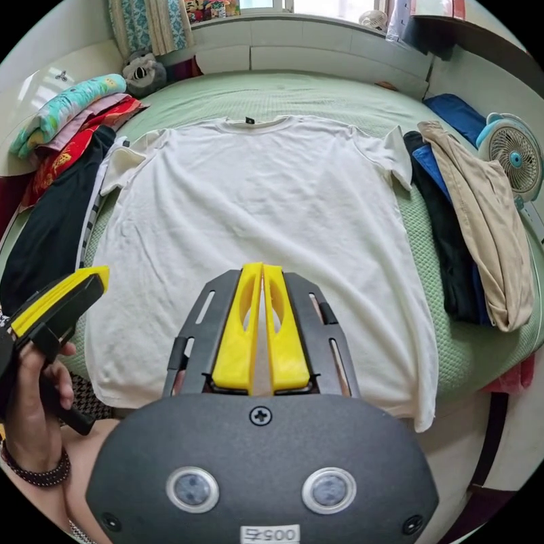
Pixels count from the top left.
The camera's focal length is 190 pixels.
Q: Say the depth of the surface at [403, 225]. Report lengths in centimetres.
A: 24.1 centimetres
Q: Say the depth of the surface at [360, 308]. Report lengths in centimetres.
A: 19.5 centimetres
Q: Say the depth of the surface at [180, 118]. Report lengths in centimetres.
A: 43.0 centimetres
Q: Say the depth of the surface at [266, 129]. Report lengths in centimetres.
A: 34.9 centimetres
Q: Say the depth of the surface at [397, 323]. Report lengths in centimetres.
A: 18.5 centimetres
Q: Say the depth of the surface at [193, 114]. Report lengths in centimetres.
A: 43.2 centimetres
